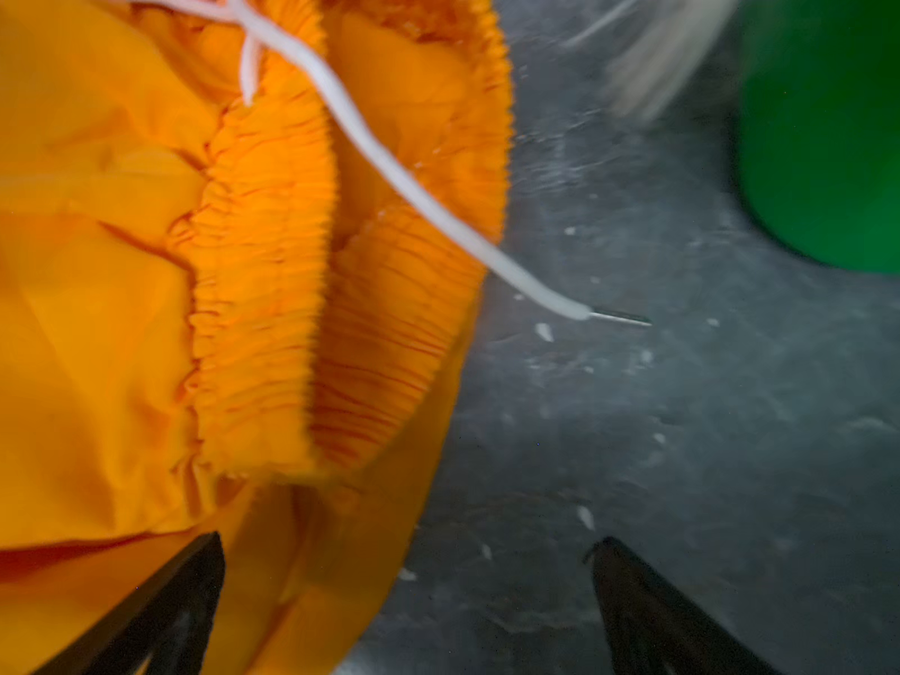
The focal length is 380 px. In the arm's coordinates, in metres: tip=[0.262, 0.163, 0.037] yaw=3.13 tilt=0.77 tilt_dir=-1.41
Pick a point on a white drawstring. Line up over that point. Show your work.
White drawstring: at (265, 34)
Going straight down, the gripper lands at: (418, 531)
Gap right in the picture ≈ -0.035 m
Gap up in the picture ≈ 0.131 m
Picture right, in the arm's axes = (cos(yaw), sin(yaw)) = (cos(3.13), sin(3.13)) = (-1.000, 0.012)
Picture up, in the arm's axes = (-sin(yaw), cos(yaw)) = (-0.012, -1.000)
Move = gap right · picture right + gap up · picture up = -0.035 · (-1.000, 0.012) + 0.131 · (-0.012, -1.000) = (0.033, -0.131) m
Target = tip + move = (0.262, 0.163) + (0.033, -0.131) = (0.295, 0.032) m
Length of the move = √(0.033² + (-0.131)²) = 0.135 m
Already lined up (within 0.02 m)? 0.135 ≥ 0.02, so no
